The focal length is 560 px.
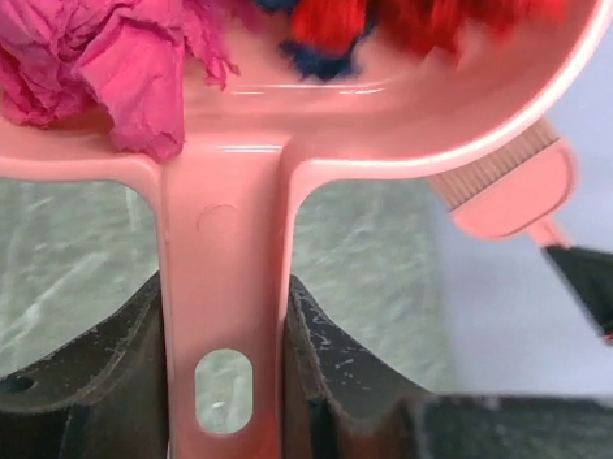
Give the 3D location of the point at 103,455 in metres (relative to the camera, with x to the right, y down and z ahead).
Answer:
(-0.026, 0.028, 0.069)

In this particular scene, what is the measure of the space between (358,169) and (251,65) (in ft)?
0.114

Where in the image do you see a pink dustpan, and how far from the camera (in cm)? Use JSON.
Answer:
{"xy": [225, 174], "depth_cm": 10.7}

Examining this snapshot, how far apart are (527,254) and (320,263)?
1.220 ft

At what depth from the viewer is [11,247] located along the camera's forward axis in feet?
1.568

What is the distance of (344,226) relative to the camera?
2.734 feet

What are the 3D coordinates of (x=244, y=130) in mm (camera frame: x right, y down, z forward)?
(-12, -19, 109)

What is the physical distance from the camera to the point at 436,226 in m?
1.033

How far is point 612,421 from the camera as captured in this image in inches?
1.36

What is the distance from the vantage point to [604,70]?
2.813ft

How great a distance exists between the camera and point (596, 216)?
0.872 meters

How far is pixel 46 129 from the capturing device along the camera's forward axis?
105 millimetres

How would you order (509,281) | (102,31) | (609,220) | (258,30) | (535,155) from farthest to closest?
(509,281) → (609,220) → (535,155) → (258,30) → (102,31)

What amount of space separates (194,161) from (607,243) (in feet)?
2.917

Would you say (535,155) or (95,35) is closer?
(95,35)

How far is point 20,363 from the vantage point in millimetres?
472

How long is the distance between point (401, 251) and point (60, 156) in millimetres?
862

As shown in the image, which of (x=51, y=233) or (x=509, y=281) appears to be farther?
(x=509, y=281)
